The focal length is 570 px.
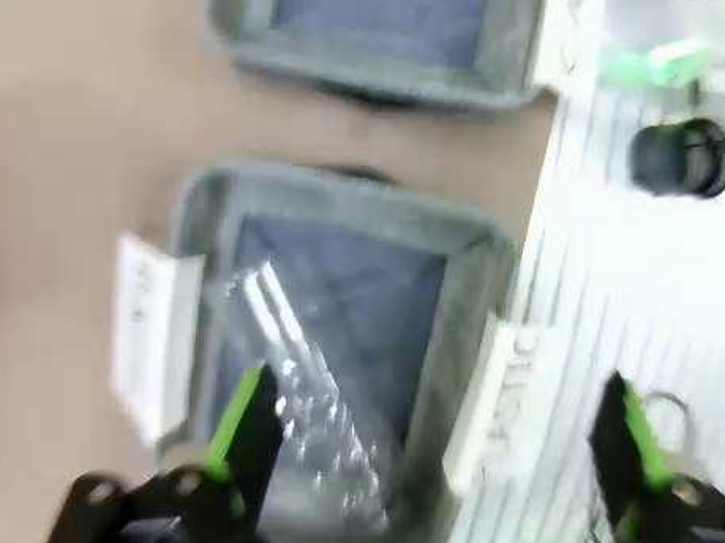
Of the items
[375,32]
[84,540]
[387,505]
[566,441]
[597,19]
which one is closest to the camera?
[84,540]

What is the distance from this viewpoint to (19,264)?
1.492 ft

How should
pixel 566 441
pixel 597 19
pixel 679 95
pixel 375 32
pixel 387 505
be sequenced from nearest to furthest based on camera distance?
pixel 597 19 → pixel 375 32 → pixel 387 505 → pixel 679 95 → pixel 566 441

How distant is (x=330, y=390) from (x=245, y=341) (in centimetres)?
7.9

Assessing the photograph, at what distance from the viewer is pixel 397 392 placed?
0.460m

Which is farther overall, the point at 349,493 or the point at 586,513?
the point at 586,513

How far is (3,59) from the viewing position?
0.427 meters

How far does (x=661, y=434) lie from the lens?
619mm

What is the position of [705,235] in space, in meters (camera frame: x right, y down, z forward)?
(0.399, -0.039, 0.586)

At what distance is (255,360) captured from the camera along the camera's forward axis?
45.7 cm

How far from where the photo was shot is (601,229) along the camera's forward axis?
1.922ft

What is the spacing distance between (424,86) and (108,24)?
287 millimetres

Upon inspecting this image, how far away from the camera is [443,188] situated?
0.447 meters

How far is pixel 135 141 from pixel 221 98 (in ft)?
0.267

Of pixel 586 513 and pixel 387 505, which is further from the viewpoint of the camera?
pixel 586 513

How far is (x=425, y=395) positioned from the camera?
1.501 ft

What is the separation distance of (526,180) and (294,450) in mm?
296

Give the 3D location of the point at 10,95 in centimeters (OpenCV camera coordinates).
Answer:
(-32.0, -15.4, 43.2)

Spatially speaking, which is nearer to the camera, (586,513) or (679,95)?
(679,95)

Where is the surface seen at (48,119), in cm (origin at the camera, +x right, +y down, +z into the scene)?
(-27.6, -12.9, 43.6)

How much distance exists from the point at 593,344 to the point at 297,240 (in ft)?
1.189

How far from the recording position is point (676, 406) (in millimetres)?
615

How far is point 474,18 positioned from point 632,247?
326mm
